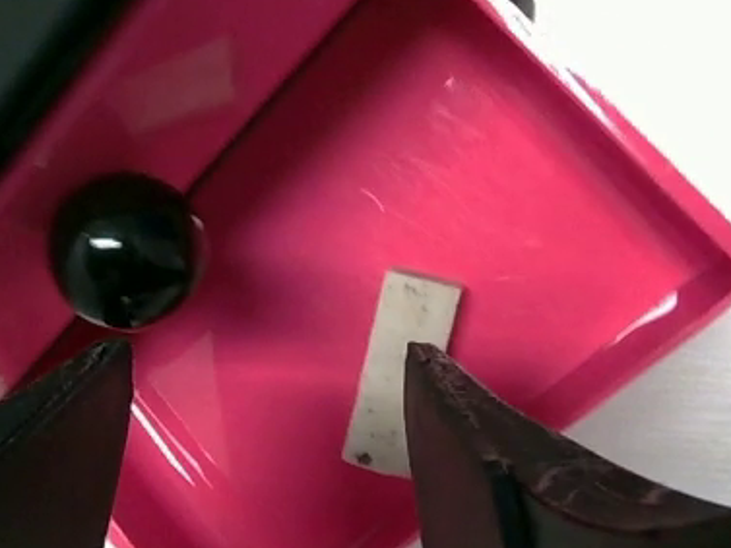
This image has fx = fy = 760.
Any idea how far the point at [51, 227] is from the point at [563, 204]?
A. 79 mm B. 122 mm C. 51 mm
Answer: B
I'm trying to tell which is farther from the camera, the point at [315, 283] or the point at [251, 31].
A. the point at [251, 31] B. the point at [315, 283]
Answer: B
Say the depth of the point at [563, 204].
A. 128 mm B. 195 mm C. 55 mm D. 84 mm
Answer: B
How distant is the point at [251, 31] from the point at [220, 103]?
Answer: 18 mm
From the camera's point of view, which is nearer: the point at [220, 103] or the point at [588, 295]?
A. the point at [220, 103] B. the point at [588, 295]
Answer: A
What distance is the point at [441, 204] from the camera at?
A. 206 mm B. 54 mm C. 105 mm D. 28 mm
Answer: A
